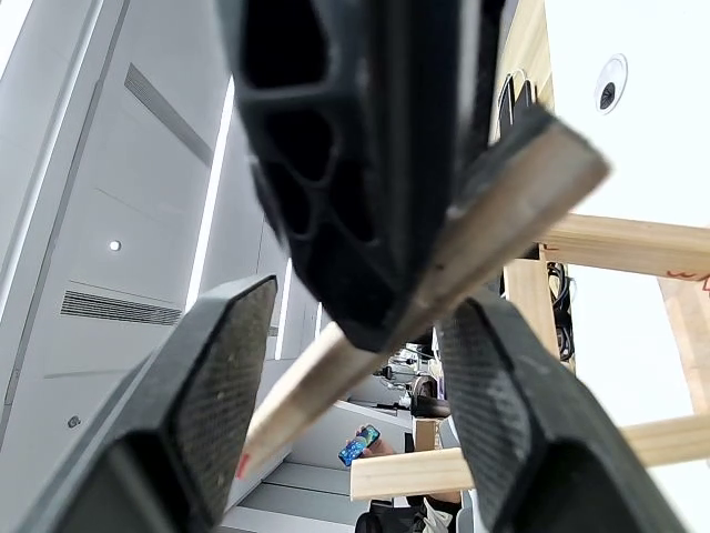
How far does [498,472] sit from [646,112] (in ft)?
1.248

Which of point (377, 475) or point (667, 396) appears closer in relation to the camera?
point (377, 475)

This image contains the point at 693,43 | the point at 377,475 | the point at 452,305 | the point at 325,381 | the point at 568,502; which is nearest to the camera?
the point at 568,502

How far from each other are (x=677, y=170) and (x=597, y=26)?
0.238 metres

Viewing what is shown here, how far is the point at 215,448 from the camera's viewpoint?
0.062 metres

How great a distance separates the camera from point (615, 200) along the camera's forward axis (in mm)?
341

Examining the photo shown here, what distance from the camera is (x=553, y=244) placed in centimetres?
22.2

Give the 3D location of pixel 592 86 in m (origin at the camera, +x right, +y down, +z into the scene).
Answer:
(0.278, -0.219, 0.389)

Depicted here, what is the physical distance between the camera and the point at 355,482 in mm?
186

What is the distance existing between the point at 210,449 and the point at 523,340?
6.0 centimetres

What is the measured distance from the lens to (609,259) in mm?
216

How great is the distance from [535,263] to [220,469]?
21.7 cm

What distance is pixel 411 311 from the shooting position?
2.80 inches

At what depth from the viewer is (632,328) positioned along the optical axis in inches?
12.00

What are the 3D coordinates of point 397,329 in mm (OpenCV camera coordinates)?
(9, 11, 68)

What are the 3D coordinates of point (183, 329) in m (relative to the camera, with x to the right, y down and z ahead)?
(-0.033, 0.010, 0.065)

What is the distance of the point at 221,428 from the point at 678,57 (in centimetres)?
39.7

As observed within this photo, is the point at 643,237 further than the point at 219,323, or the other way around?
the point at 643,237

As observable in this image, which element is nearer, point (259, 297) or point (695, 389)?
point (259, 297)

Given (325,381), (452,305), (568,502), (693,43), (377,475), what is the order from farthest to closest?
(693,43), (377,475), (325,381), (452,305), (568,502)

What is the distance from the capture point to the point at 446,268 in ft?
0.226

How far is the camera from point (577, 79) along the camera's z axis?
0.426 meters

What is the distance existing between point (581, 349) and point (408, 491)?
323mm
